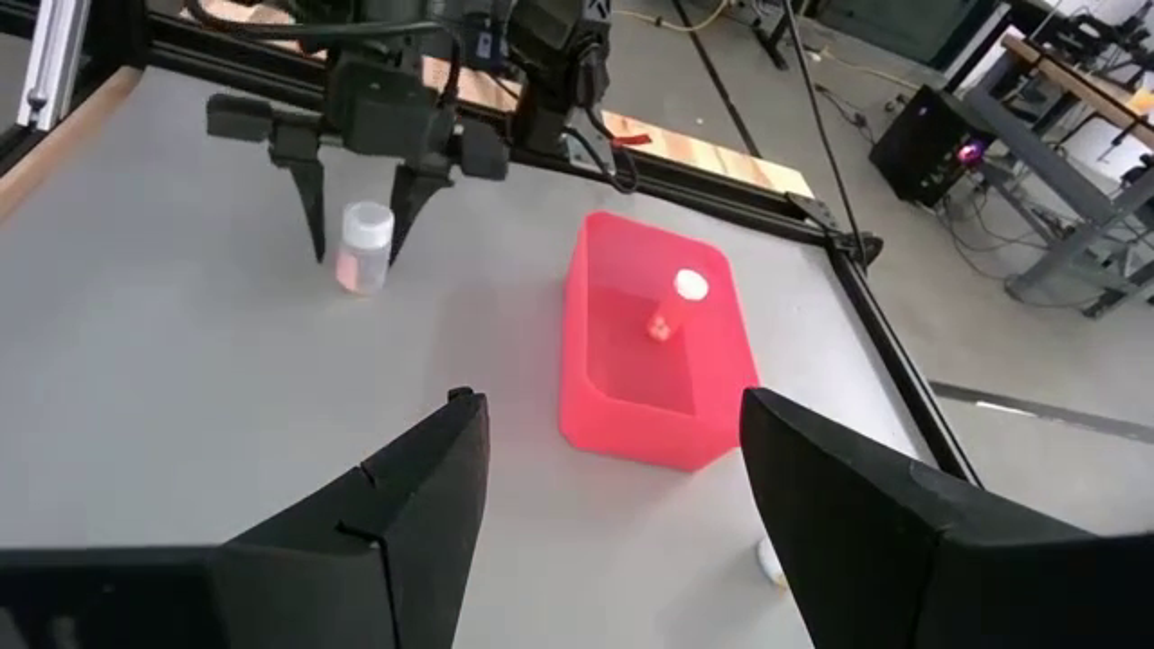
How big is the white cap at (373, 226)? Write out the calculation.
Physical size ≈ 3.0 cm
Edge pixels: (343, 226), (392, 226)
Size in the image = 392 - 343 = 49 px
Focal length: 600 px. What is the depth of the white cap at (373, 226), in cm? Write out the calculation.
Depth = focal length · physical size / size in the image = 600 · 3.0 / 49 = 36.7 cm
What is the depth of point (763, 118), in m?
3.348
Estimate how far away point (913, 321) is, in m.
2.412
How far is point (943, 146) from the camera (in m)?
3.060
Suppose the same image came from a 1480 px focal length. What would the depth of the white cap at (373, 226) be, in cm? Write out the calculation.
Depth = focal length · physical size / size in the image = 1480 · 3.0 / 49 = 90.6 cm
